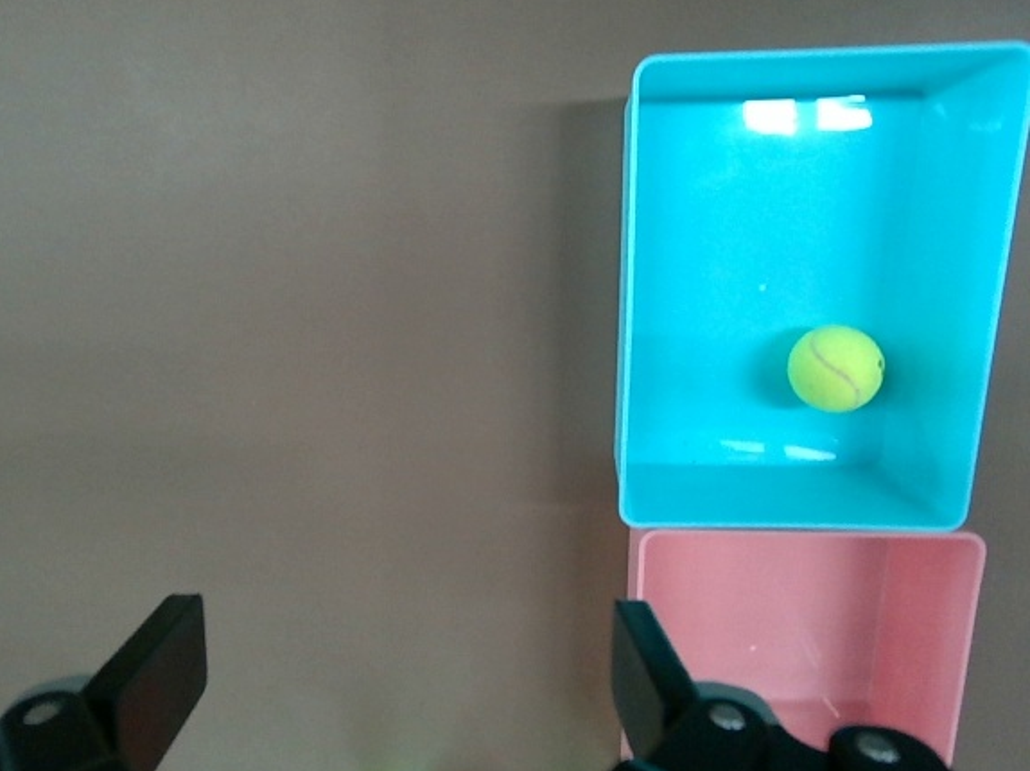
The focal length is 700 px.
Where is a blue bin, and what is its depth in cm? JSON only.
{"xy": [808, 189], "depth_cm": 53.1}
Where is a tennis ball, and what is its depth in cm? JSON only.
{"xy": [837, 364], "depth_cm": 50.6}
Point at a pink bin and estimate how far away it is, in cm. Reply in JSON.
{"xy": [844, 628], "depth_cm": 60.5}
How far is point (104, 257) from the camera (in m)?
0.59
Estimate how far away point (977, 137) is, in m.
0.46
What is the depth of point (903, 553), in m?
0.57
